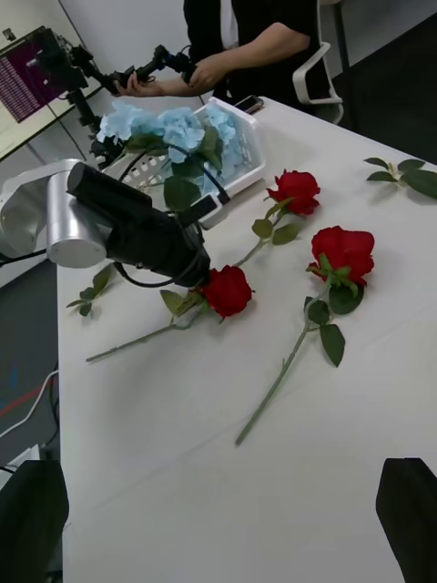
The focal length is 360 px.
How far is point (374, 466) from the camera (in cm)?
34.5
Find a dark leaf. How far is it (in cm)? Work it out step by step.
Location: (332, 341)
Opposite edges: (328, 325), (340, 361)
Span in pixels = √((340 - 328)² + (361 - 325)²) = 38 px
Actual span ≈ 4.8 cm
Depth = focal length × actual span / span in pixels = 360 × 4.8 / 38 = 45.5 cm
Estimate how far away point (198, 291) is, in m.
0.576
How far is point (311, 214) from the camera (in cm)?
62.1
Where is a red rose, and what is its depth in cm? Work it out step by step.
Location: (302, 189)
Opposite edges: (279, 178), (318, 205)
Span in pixels = √((318 - 279)² + (205 - 178)²) = 47 px
Actual span ≈ 8.1 cm
Depth = focal length × actual span / span in pixels = 360 × 8.1 / 47 = 62.0 cm
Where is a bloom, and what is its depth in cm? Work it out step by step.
Location: (339, 248)
Opposite edges: (312, 247), (372, 260)
Span in pixels = √((372 - 312)² + (260 - 247)²) = 61 px
Actual span ≈ 7.8 cm
Depth = focal length × actual span / span in pixels = 360 × 7.8 / 61 = 46.0 cm
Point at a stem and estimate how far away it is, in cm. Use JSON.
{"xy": [327, 286], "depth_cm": 47.6}
